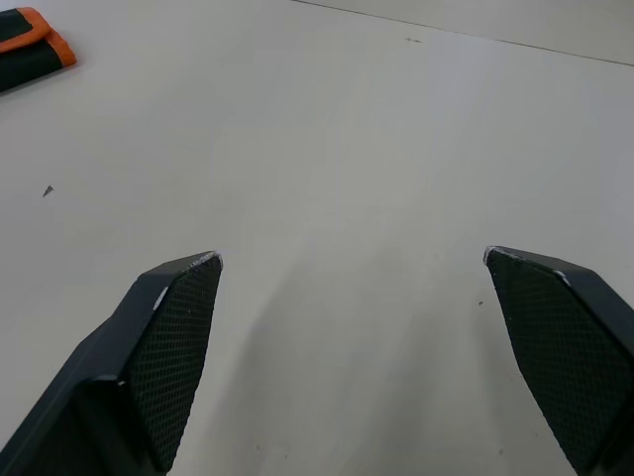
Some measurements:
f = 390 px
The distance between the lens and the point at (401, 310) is 0.12m.
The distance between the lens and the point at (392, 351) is 0.11m.
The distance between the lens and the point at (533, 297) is 0.08m.
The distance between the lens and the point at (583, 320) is 0.06m.
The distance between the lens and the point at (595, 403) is 0.06m.
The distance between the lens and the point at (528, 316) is 0.08m.
